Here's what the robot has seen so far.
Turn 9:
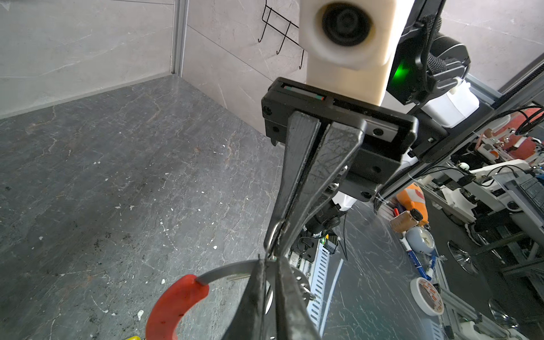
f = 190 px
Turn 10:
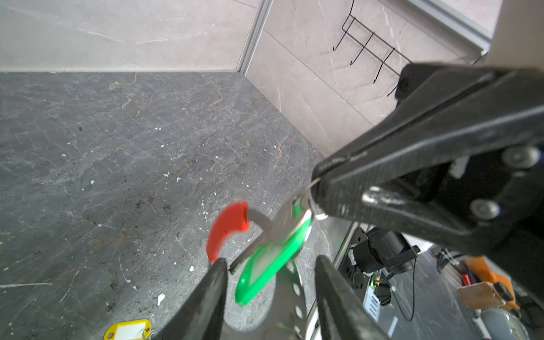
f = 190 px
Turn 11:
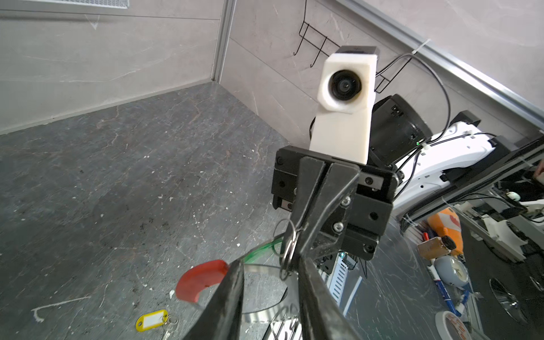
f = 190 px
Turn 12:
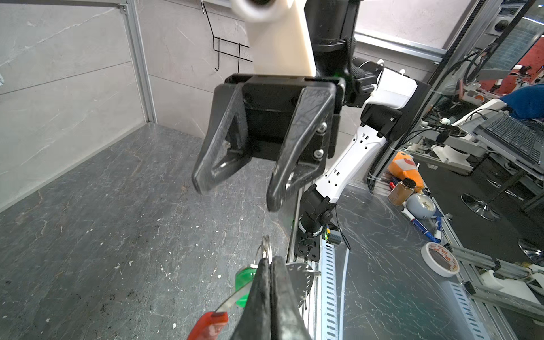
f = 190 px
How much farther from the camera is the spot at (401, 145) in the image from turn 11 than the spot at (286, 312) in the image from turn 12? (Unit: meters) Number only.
0.133
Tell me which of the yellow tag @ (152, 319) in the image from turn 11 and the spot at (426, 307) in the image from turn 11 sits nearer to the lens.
yellow tag @ (152, 319) in the image from turn 11
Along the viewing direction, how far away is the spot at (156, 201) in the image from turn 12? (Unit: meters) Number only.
0.564
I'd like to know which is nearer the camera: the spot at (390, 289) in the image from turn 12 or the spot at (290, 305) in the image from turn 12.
spot at (290, 305) in the image from turn 12
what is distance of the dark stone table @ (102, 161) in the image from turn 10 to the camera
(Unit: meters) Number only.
0.352
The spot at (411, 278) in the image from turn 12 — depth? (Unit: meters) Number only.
0.536
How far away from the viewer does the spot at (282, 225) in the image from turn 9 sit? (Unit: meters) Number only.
0.105
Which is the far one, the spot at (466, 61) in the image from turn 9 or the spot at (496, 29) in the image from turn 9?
spot at (496, 29) in the image from turn 9
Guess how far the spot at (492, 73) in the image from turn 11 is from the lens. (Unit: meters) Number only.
0.483
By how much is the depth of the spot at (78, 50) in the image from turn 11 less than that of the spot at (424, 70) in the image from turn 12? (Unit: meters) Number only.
0.105
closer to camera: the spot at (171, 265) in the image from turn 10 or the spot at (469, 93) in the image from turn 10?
spot at (469, 93) in the image from turn 10
